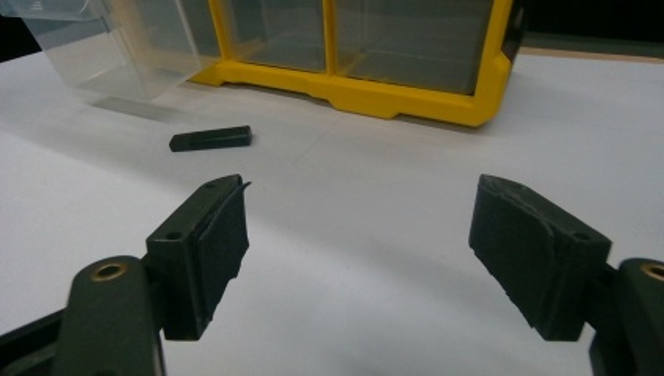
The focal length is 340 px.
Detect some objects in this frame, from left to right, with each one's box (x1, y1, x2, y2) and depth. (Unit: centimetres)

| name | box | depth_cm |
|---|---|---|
| clear plastic bin | [0, 0, 202, 100] | 25.6 |
| yellow storage organizer | [193, 0, 523, 127] | 24.3 |
| clear plastic bin | [219, 0, 326, 72] | 30.0 |
| clear plastic bin | [335, 0, 493, 94] | 24.2 |

